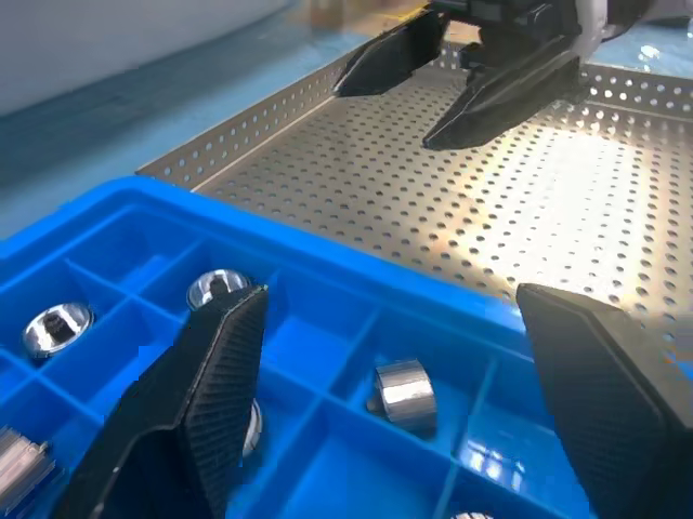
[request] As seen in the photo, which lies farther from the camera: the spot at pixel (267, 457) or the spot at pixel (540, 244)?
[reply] the spot at pixel (540, 244)
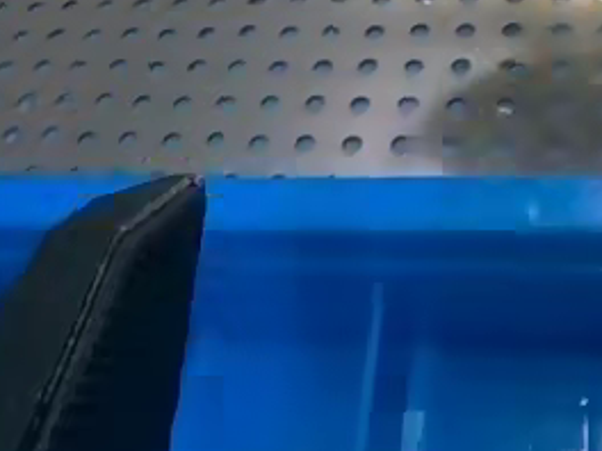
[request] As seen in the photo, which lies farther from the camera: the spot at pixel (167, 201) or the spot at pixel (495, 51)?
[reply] the spot at pixel (495, 51)
